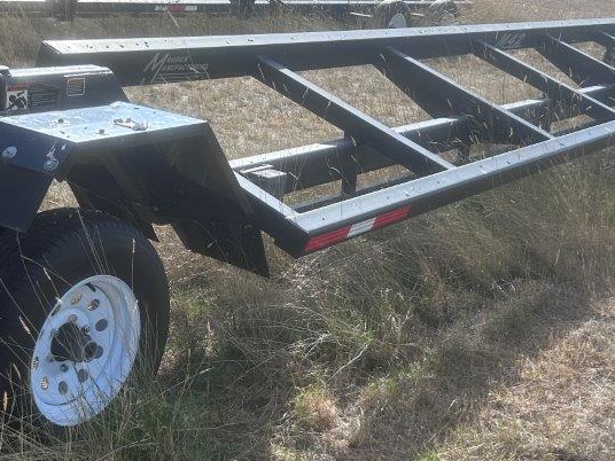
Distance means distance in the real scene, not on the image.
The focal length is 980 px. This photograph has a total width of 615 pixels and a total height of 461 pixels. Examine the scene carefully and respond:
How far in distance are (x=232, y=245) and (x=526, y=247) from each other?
7.27ft

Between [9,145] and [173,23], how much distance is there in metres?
7.99

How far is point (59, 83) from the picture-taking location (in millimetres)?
2902

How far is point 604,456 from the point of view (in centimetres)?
332

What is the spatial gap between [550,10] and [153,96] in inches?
641

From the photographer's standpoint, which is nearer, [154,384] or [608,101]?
[154,384]

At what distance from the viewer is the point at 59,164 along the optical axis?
2.44m

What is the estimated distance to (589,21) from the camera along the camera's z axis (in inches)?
320

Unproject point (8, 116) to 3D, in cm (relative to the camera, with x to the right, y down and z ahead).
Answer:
(-82, -31, 265)

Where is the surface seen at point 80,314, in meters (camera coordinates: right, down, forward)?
(-0.67, 0.25, 2.83)

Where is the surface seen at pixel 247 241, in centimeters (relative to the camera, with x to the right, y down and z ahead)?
(-21, 4, 333)

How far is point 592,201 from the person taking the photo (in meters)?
5.74

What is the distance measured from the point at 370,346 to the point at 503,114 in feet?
6.20

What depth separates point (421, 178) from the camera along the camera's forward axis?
164 inches

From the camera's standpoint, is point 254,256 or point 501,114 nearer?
point 254,256

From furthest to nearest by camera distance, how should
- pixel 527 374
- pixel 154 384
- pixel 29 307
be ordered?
pixel 527 374
pixel 154 384
pixel 29 307

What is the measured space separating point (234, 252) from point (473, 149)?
130 inches

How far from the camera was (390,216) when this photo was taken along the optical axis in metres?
3.74

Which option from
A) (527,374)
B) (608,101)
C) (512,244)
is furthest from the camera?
(608,101)

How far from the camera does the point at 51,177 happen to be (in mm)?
2415

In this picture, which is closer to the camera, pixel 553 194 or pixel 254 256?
pixel 254 256

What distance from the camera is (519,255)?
508 centimetres

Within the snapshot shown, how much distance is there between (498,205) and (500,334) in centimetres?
145
